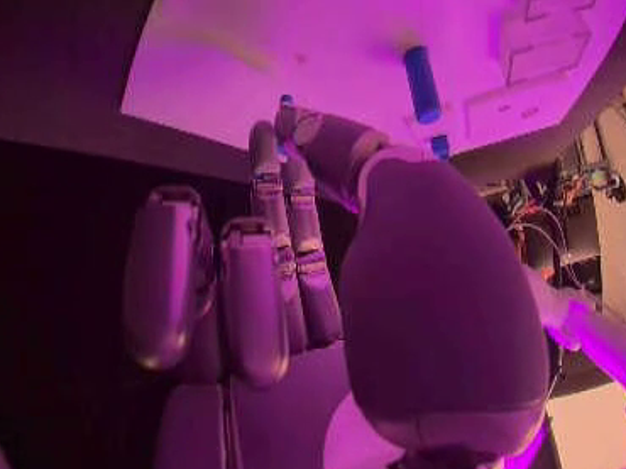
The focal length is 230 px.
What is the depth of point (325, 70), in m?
0.137
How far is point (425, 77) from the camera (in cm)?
11.9
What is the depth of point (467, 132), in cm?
26.6
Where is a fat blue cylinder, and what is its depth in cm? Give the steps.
Pixel: (420, 78)
Opposite edges: (415, 48), (430, 123)
Size in the image = √((430 - 415)² + (123 - 48)²) = 76 px
Physical size ≈ 4.0 cm
Distance = focal length · physical size / size in the image = 230 · 4.0 / 76 = 12.1 cm
